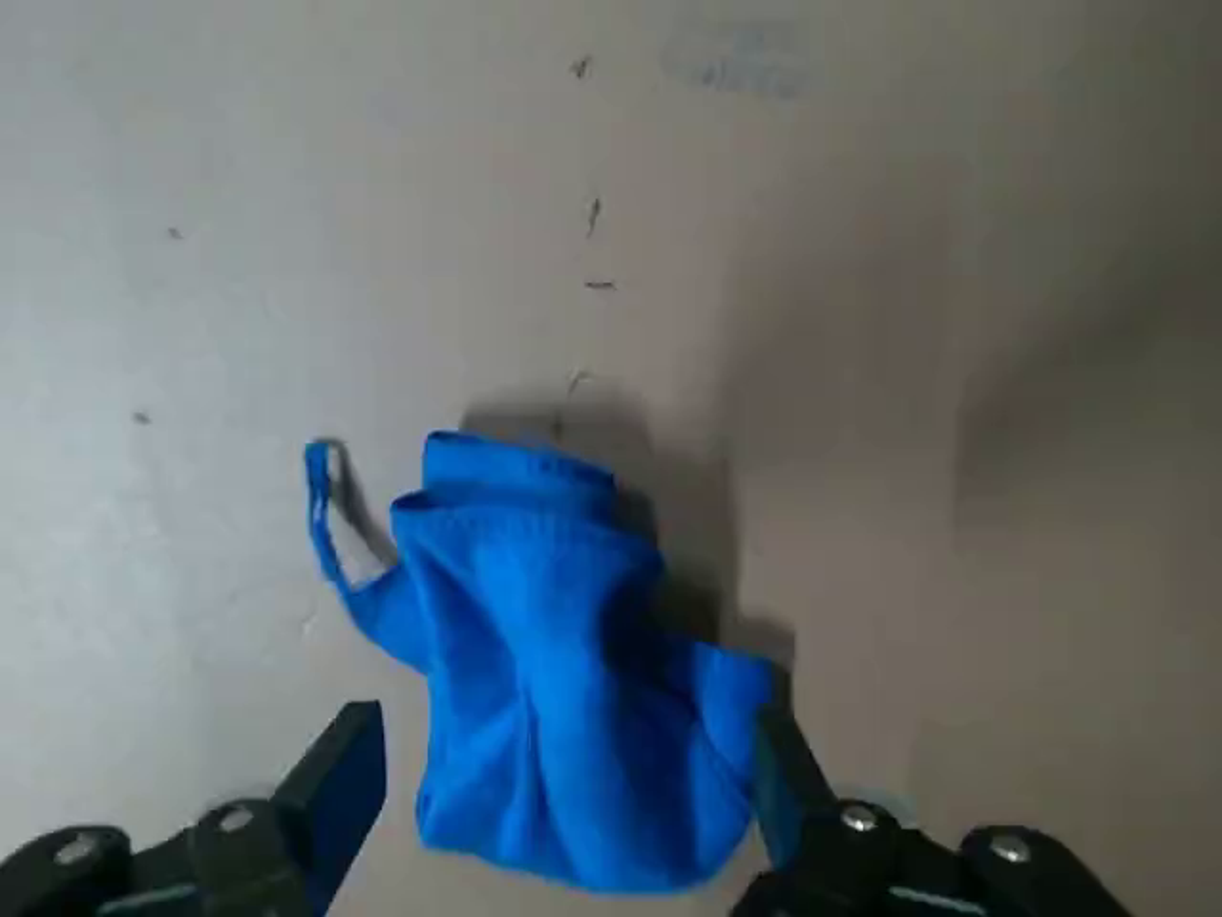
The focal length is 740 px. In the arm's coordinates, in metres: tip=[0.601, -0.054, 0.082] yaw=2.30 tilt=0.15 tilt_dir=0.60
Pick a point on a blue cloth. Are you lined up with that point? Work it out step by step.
Blue cloth: at (554, 671)
Spot straight below the gripper: (584, 627)
Error right in the picture ~ -0.009 m
Error up in the picture ~ -0.015 m
Picture right, in the arm's axes = (cos(yaw), sin(yaw)) = (cos(2.30), sin(2.30)) = (-0.666, 0.746)
Picture up, in the arm's axes = (-sin(yaw), cos(yaw)) = (-0.746, -0.666)
Move = error right * picture right + error up * picture up = -0.009 * (-0.666, 0.746) + (-0.015) * (-0.746, -0.666) = (0.017, 0.003) m
Target = tip + move = (0.601, -0.054) + (0.017, 0.003) = (0.618, -0.051) m
Length of the move = sqrt(0.017**2 + 0.003**2) = 0.017 m
Lined up (within 0.02 m)? 0.017 < 0.02, so yes
